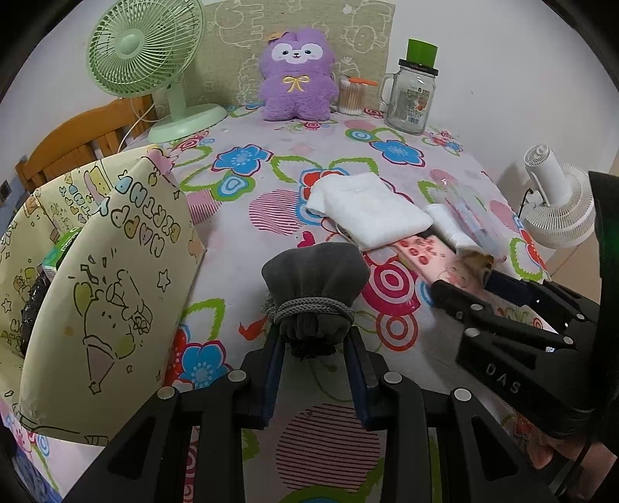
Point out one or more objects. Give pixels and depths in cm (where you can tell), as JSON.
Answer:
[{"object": "purple plush", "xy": [296, 76], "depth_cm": 29.8}, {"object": "grey drawstring pouch", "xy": [315, 279], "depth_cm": 11.6}, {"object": "flowered tablecloth", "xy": [271, 240], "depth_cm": 18.7}, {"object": "green fan", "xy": [147, 50]}, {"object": "cotton-swab pot", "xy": [352, 97], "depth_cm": 36.2}, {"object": "glass jar", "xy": [412, 101]}]

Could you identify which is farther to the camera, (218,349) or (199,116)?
(199,116)

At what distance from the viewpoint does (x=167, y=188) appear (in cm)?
11.1

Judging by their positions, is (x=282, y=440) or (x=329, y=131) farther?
(x=329, y=131)

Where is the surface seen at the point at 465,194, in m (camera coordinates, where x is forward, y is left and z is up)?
(0.207, -0.164, 0.080)

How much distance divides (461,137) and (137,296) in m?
0.702

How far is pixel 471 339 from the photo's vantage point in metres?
0.087

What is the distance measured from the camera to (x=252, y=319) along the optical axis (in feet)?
0.486

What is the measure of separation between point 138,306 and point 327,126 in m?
0.374

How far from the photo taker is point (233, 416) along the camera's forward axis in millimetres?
59

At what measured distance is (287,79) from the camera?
0.989 ft

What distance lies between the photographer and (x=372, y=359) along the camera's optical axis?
0.090m

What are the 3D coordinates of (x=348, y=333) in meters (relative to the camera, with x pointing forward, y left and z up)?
(0.111, -0.018, -0.031)

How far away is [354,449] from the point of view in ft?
0.337

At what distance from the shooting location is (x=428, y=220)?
7.19 inches

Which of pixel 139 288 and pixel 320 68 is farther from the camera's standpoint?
pixel 320 68

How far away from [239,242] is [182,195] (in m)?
0.065

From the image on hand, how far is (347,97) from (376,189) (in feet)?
0.996
